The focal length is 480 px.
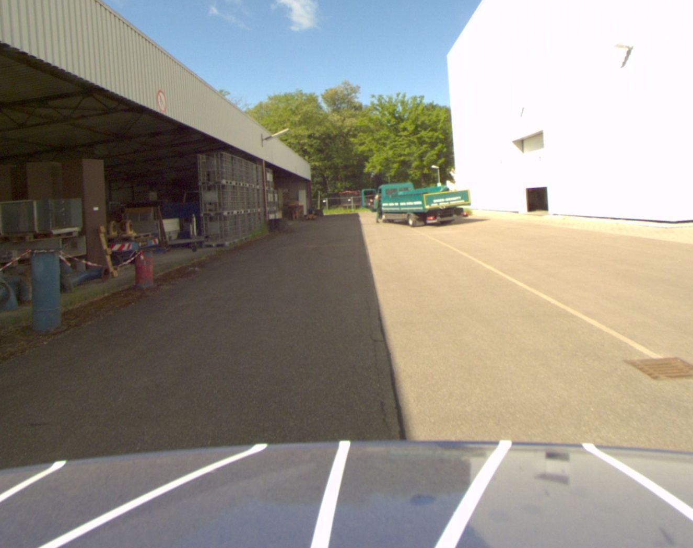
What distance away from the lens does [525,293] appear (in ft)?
27.7

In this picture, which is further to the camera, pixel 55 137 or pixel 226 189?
pixel 55 137

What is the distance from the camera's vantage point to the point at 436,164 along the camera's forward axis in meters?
58.8

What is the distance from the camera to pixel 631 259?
10544 mm

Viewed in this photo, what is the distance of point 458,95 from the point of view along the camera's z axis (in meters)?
40.4

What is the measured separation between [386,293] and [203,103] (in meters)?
9.81

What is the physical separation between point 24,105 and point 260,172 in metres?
11.9

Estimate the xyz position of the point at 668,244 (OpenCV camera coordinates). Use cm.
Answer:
(806, -77, 1193)

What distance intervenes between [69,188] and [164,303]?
13.5ft

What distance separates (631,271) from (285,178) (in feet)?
146

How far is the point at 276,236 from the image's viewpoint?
2325cm

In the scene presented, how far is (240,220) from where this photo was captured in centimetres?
2079

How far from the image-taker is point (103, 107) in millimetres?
15619

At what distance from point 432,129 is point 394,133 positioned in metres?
5.22

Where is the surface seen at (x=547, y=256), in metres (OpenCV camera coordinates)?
(5.02, -0.48, 11.93)

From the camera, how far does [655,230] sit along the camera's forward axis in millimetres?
14736

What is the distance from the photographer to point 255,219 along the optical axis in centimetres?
2324

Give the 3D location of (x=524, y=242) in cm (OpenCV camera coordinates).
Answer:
(565, -105, 1512)

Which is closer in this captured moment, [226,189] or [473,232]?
[226,189]

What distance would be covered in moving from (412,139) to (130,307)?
5393cm

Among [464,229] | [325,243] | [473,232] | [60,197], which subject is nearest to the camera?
[60,197]

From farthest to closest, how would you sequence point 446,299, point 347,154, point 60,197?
point 347,154
point 60,197
point 446,299

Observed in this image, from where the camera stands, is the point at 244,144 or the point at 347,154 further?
the point at 347,154
